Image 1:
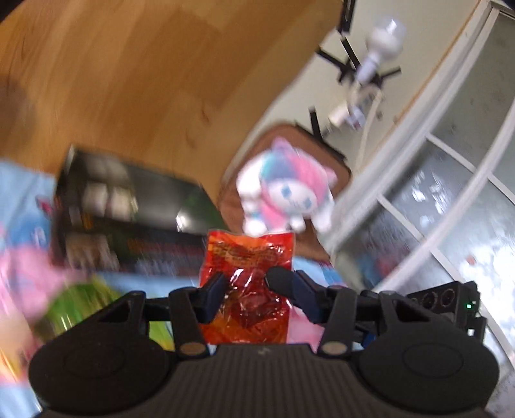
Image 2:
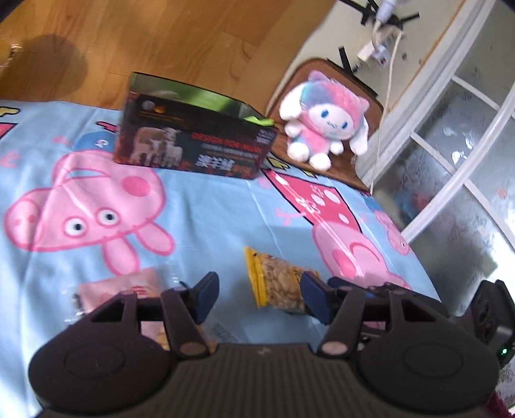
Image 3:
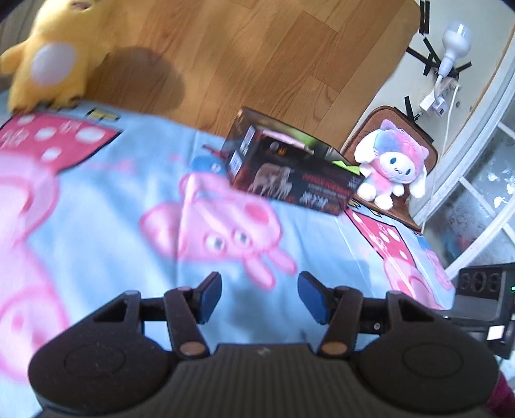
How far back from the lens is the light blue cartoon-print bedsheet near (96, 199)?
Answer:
approximately 17 cm
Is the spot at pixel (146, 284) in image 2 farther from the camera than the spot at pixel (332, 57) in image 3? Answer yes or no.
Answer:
no
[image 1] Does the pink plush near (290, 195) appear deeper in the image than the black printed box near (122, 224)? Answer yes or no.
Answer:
yes
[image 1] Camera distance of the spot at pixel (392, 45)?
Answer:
approximately 30 cm
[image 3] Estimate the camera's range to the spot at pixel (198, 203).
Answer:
approximately 24 cm
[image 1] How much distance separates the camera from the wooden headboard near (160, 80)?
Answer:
approximately 31 cm
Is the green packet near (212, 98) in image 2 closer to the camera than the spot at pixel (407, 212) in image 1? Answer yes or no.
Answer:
yes
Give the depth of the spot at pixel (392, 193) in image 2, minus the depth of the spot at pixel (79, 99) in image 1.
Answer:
44 cm
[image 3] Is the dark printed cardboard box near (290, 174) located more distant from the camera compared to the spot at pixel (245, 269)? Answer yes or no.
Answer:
yes
